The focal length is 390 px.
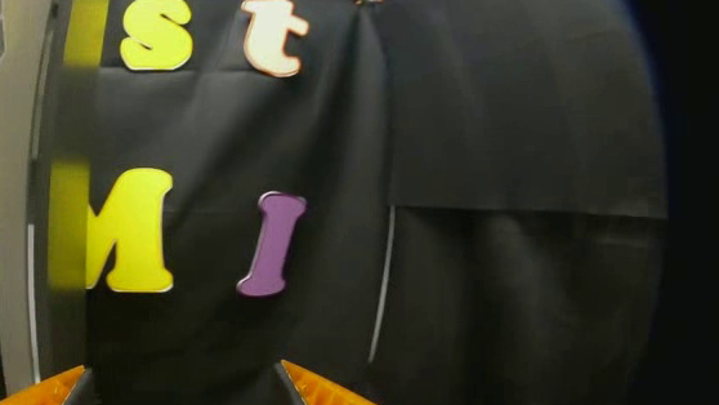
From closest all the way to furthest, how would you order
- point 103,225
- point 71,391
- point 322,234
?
point 71,391
point 103,225
point 322,234

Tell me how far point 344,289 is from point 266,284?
0.236 meters

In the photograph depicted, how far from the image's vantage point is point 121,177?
0.746 meters

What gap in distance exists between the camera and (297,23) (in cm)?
98.6

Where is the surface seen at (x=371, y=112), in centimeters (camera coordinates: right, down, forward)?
(5.4, -28.2, 109.0)

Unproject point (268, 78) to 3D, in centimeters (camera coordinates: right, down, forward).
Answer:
(-20.5, -36.2, 94.1)

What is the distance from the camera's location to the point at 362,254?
43.03 inches

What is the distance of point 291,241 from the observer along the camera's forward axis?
988 mm

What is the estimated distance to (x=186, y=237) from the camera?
83.4 cm

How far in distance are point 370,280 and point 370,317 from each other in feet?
0.426

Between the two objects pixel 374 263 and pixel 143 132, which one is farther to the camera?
pixel 374 263

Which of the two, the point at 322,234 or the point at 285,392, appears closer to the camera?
the point at 285,392

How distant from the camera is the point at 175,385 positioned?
833 millimetres

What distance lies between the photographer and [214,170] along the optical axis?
86.2 cm

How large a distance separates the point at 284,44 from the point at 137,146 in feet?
1.665

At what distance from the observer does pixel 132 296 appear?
764 mm

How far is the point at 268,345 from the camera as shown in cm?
97.3

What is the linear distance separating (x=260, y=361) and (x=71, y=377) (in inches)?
37.99

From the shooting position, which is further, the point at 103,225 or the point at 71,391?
the point at 103,225

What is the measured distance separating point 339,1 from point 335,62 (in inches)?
10.51

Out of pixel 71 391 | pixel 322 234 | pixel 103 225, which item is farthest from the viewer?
pixel 322 234

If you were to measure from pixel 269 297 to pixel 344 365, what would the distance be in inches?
14.69

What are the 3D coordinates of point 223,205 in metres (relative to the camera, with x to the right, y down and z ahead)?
(-0.322, 0.008, 0.882)
